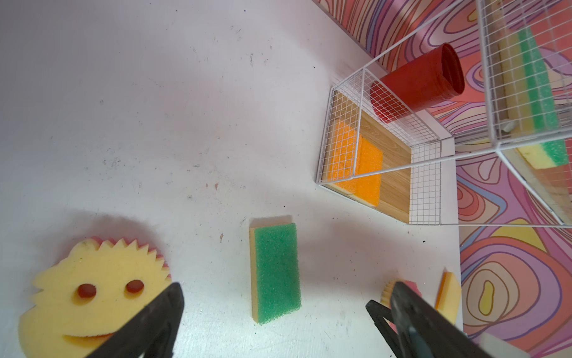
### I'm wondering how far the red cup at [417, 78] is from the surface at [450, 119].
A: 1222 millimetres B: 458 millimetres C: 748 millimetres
B

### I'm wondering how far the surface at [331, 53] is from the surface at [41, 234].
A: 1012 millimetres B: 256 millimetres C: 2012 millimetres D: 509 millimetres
D

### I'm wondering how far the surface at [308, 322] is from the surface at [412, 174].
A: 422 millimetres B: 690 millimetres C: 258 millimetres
A

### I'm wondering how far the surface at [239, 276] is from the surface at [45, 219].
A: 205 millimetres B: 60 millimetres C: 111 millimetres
A

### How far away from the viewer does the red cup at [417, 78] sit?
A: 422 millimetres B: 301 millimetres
A

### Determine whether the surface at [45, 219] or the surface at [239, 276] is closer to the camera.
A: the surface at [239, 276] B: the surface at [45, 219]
B

